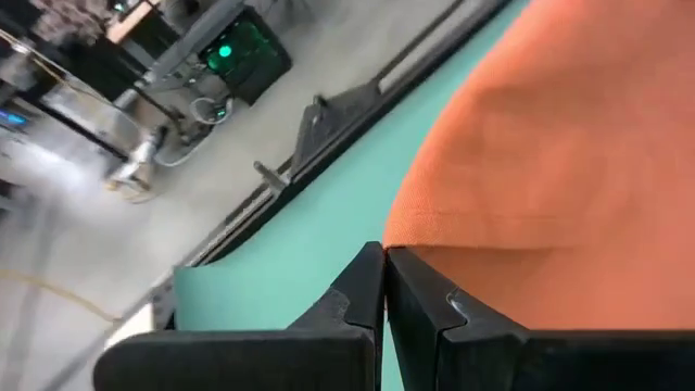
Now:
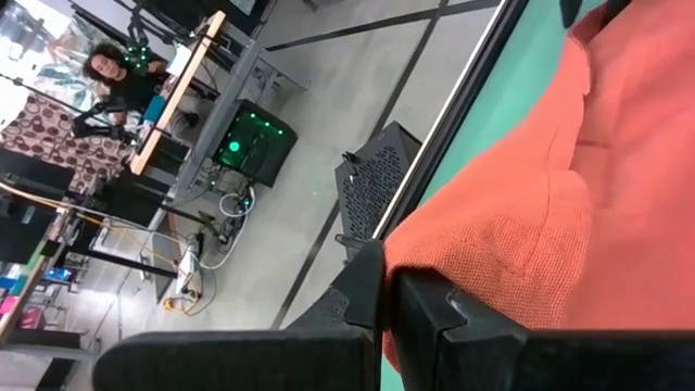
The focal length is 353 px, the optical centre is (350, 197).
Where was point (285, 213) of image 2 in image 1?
[253, 136]
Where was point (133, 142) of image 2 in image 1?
[118, 6]
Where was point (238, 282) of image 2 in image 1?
[187, 187]
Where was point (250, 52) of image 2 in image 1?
out of view
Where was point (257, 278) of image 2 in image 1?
[207, 189]
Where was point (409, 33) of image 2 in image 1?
[435, 1]
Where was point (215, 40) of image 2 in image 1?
out of view
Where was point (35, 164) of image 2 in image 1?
out of view
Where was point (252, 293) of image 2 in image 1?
[197, 202]
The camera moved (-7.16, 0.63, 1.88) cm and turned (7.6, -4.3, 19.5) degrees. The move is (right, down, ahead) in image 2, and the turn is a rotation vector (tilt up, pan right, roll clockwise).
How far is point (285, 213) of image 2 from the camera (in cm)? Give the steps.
Match in image 1: (253, 136)
Lens distortion: small
Corrected for the turn = (253, 136) rotated by (-7.6, 4.3, -19.5) degrees = (275, 214)
Parallax in x = 275 - 285 = -10 px
Pixels from centre = 275 - 350 = -75 px
Depth = (focal length × move right - pixels from centre × move ahead) / parallax = (353 × (-7.16) - (-75) × 1.88) / (-10) = (-2527.48 - (-141)) / (-10) = -2386.48 / (-10) = 238.6 cm
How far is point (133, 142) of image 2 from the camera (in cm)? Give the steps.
Match in image 1: (118, 6)
Lens distortion: small
Corrected for the turn = (118, 6) rotated by (-7.6, 4.3, -19.5) degrees = (125, 143)
Parallax in x = 125 - 133 = -8 px, too small to triangulate
Depth ≈ 249.0 cm
